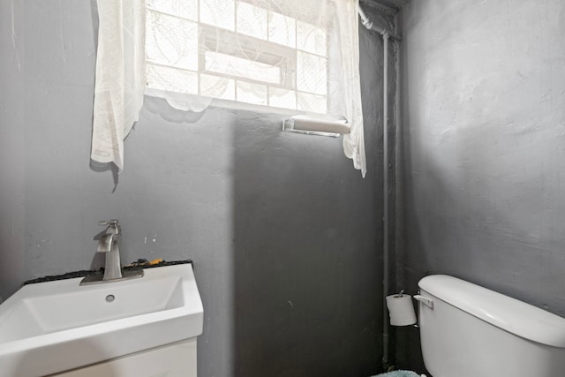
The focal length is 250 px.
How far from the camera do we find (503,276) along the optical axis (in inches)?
37.4

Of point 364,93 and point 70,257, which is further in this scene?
point 364,93

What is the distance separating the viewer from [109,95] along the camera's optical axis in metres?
0.85

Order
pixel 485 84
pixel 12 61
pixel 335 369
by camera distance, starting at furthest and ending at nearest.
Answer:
pixel 335 369, pixel 485 84, pixel 12 61

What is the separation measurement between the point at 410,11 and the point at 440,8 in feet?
0.59

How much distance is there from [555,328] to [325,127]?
0.97 metres

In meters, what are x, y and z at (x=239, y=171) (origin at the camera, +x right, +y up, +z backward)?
(-0.18, 0.07, -1.06)

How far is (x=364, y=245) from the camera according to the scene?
4.37ft

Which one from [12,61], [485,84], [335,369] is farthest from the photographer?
[335,369]

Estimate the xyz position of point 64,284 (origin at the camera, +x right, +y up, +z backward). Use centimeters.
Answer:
(-70, -31, -80)

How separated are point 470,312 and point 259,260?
31.0 inches

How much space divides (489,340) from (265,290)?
2.64ft

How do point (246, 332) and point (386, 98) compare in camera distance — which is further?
point (386, 98)

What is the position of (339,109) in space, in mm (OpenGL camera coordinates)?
(268, 374, -1179)

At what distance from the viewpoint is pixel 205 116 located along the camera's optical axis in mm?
1005

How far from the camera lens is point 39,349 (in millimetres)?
501

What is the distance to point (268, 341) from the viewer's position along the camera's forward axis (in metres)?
1.12

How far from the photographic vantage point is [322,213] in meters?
1.24

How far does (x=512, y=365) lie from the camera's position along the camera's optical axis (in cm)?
74

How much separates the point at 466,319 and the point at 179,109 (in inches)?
50.8

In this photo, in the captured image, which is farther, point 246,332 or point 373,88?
point 373,88

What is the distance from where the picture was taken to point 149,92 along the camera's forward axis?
0.92 meters

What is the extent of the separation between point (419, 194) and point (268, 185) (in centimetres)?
78
